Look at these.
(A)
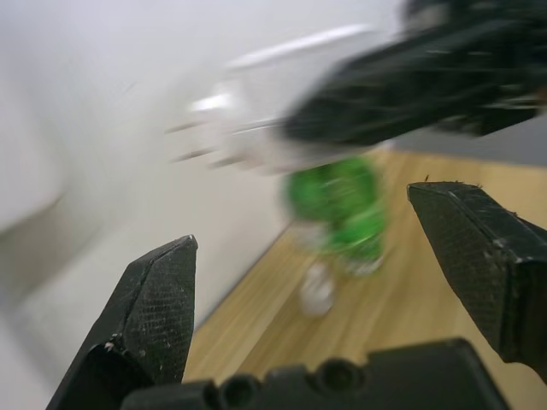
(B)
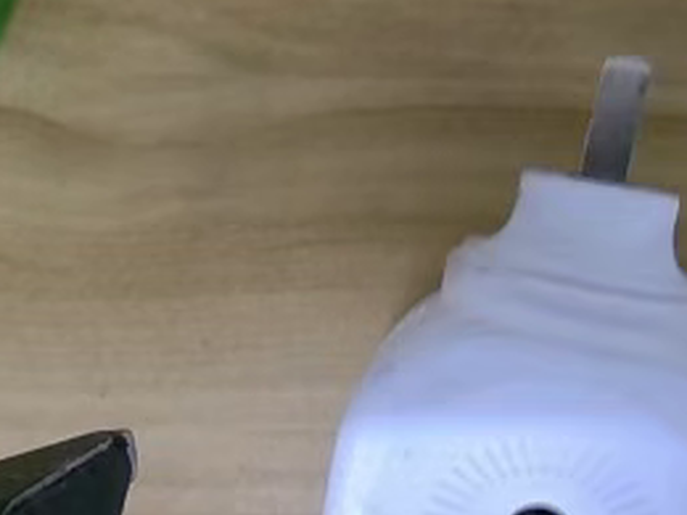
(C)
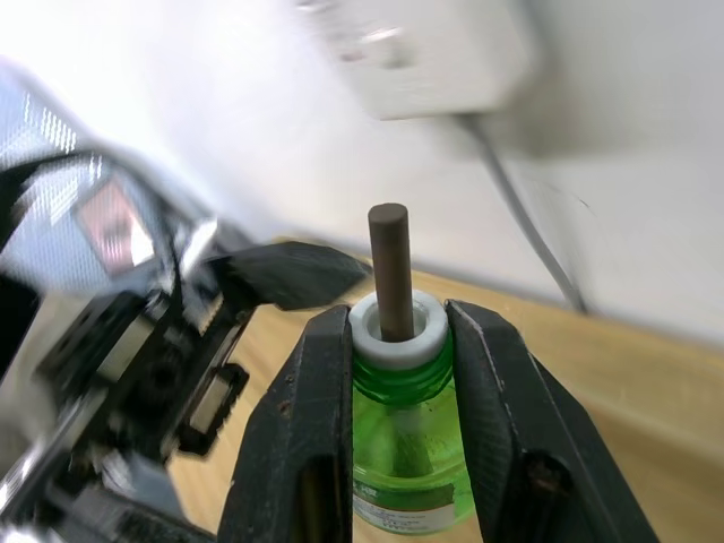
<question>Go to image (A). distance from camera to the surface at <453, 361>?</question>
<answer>about 5.3 centimetres</answer>
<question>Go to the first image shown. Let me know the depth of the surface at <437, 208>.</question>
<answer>about 8.8 centimetres</answer>
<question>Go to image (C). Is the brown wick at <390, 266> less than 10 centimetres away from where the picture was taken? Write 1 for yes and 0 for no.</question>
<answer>1</answer>
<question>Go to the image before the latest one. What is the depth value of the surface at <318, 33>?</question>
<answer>about 16.0 centimetres</answer>
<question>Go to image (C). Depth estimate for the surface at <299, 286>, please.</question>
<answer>about 15.3 centimetres</answer>
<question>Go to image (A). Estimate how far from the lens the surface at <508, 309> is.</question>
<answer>about 6.5 centimetres</answer>
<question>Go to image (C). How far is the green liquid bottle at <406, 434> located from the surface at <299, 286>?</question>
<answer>about 7.5 centimetres</answer>
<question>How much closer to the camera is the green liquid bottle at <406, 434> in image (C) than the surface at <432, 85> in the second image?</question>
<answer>6.6 centimetres</answer>
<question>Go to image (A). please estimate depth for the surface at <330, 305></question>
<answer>about 32.4 centimetres</answer>
